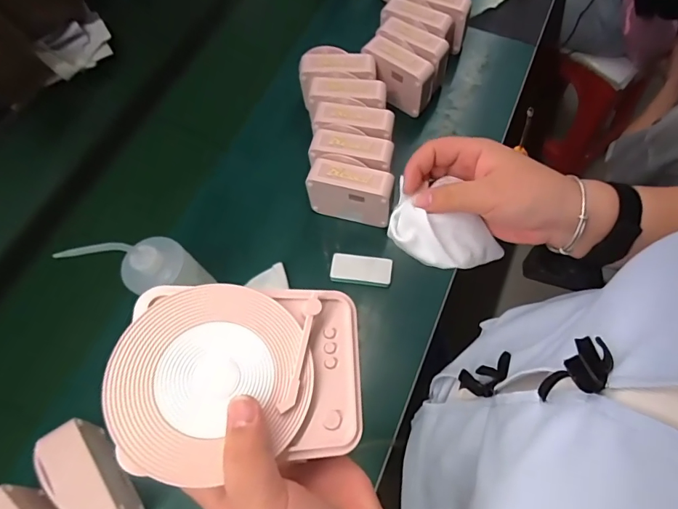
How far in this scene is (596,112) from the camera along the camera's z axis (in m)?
1.37

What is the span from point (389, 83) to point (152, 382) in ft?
2.14

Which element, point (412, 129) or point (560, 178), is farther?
point (412, 129)

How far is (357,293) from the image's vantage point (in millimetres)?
677

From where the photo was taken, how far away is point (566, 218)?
0.32 metres

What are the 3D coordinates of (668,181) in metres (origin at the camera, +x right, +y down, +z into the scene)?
(0.702, -0.155, 0.875)

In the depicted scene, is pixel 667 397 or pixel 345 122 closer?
pixel 667 397

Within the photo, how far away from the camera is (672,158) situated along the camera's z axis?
84.7cm

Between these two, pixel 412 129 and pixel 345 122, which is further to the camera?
pixel 412 129

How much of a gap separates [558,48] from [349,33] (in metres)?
0.56

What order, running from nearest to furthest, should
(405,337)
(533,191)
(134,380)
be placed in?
1. (134,380)
2. (533,191)
3. (405,337)

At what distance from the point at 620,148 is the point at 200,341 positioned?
1.05 m

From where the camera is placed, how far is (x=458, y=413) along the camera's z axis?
342mm

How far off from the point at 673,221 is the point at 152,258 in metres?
0.52

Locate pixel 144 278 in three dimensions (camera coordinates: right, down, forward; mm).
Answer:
(-221, 27, 550)

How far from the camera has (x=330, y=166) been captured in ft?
2.13

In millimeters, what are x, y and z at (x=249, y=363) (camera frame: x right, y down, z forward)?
(-48, 61, 257)

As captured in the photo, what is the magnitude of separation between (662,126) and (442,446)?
88.0 centimetres

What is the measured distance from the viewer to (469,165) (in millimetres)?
347

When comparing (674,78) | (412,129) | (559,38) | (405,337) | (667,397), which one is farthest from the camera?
(559,38)

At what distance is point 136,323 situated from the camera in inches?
9.77

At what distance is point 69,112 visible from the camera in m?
0.91

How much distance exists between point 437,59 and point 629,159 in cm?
53.3
